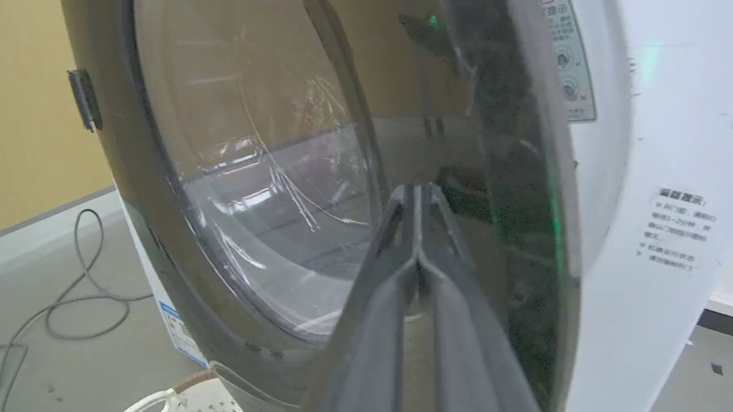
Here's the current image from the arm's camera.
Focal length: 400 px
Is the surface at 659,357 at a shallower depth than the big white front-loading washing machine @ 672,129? no
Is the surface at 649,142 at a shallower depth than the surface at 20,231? yes
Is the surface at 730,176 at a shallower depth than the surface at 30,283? yes
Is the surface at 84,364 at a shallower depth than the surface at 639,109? no
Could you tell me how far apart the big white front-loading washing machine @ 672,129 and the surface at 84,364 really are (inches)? 34.9 inches
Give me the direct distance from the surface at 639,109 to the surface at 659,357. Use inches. 6.7 inches
